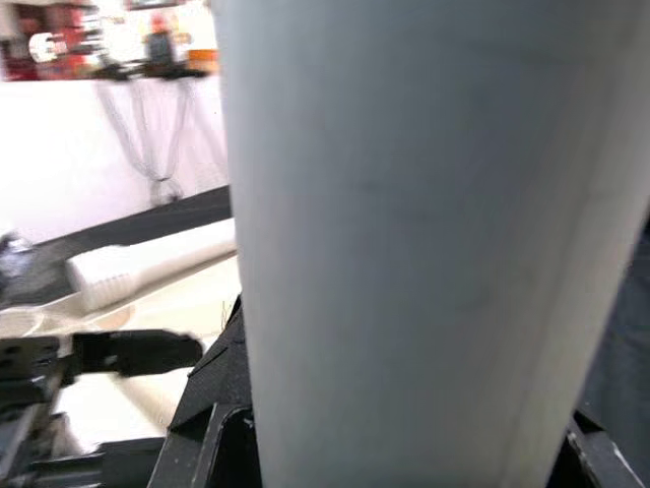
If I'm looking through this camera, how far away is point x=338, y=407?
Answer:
5.6 cm
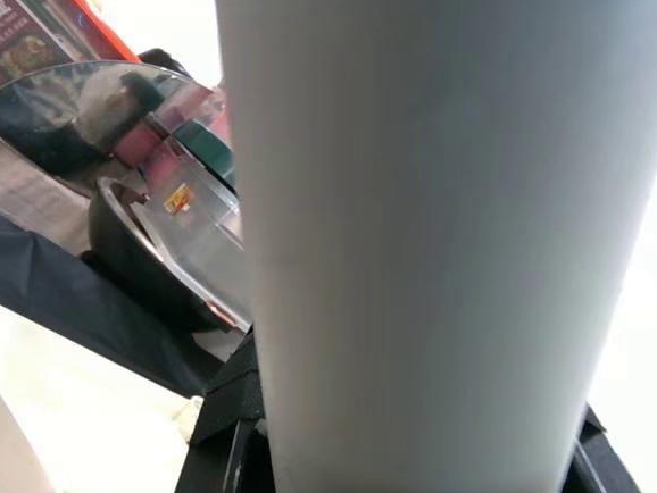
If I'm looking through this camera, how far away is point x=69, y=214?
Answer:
92.9 cm
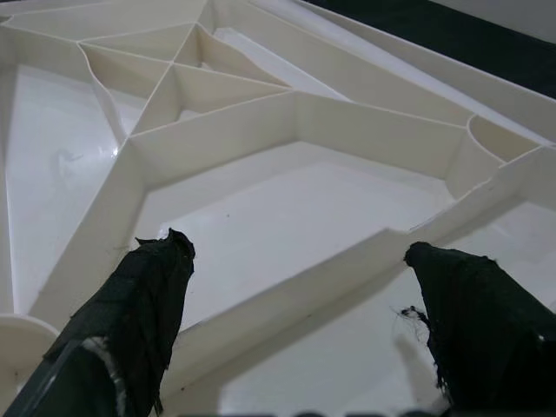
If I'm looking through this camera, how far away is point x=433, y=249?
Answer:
9.6 cm
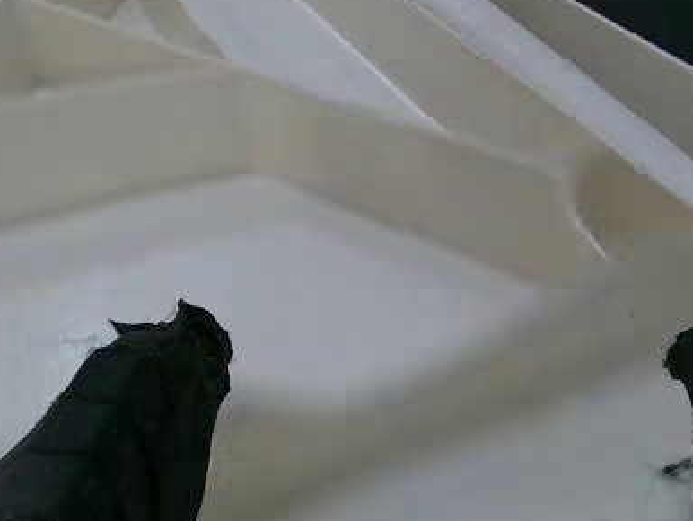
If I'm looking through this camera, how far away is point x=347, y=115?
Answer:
19.2 cm
